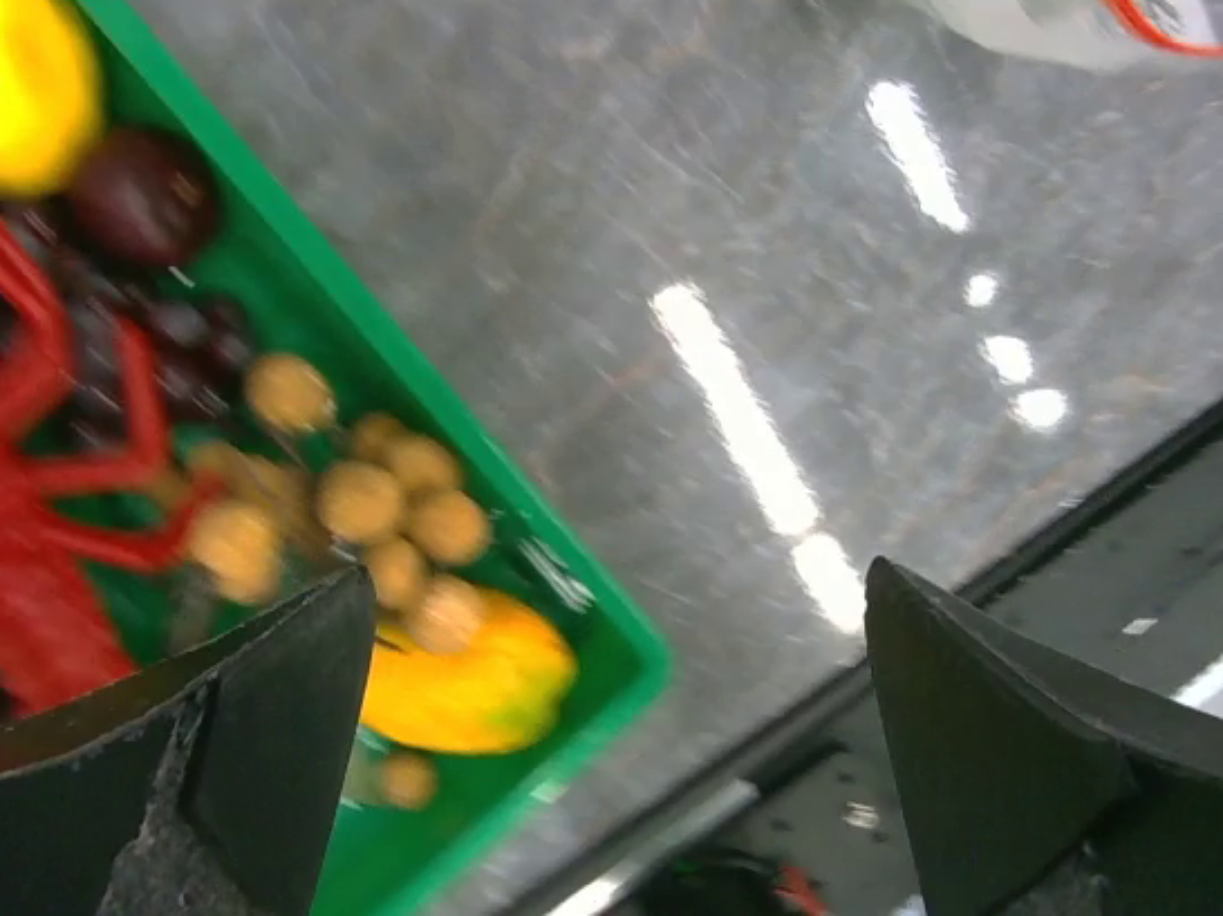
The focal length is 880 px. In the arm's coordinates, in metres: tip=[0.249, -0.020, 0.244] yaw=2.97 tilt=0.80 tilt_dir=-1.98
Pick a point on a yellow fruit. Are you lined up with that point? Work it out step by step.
Yellow fruit: pixel (487, 697)
Where the gripper would land if lowered vertically: (511, 479)
Offset right in the image: about -0.011 m
Offset up in the image: about -0.080 m
Image right, in the arm's axes = (cos(yaw), sin(yaw)) = (cos(2.97), sin(2.97)) = (-0.985, 0.171)
Image up, in the arm's axes = (-sin(yaw), cos(yaw)) = (-0.171, -0.985)
Move = offset right * image right + offset up * image up = -0.011 * (-0.985, 0.171) + (-0.080) * (-0.171, -0.985) = (0.025, 0.077) m
Goal = tip + move = (0.249, -0.020) + (0.025, 0.077) = (0.274, 0.057) m
Distance to move = sqrt(0.025^2 + 0.077^2) = 0.081 m
Lined up (within 0.02 m)? 0.081 >= 0.02, so no
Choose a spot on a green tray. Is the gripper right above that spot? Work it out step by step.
Green tray: pixel (393, 858)
Where the gripper would land if lowered vertically: (511, 479)
Offset right in the image: about -0.049 m
Offset up in the image: about -0.157 m
Image right, in the arm's axes = (cos(yaw), sin(yaw)) = (cos(2.97), sin(2.97)) = (-0.985, 0.171)
Image up, in the arm's axes = (-sin(yaw), cos(yaw)) = (-0.171, -0.985)
Move = offset right * image right + offset up * image up = -0.049 * (-0.985, 0.171) + (-0.157) * (-0.171, -0.985) = (0.075, 0.146) m
Goal = tip + move = (0.249, -0.020) + (0.075, 0.146) = (0.324, 0.126) m
Distance to move = sqrt(0.075^2 + 0.146^2) = 0.164 m
Lined up (within 0.02 m)? 0.164 >= 0.02, so no
